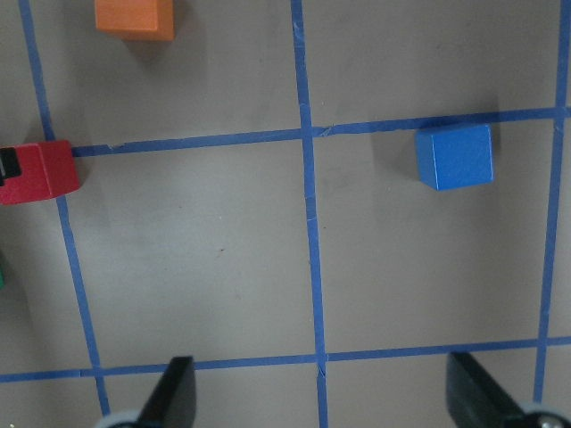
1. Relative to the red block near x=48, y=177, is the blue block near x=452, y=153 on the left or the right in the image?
right
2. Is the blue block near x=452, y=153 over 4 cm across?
yes
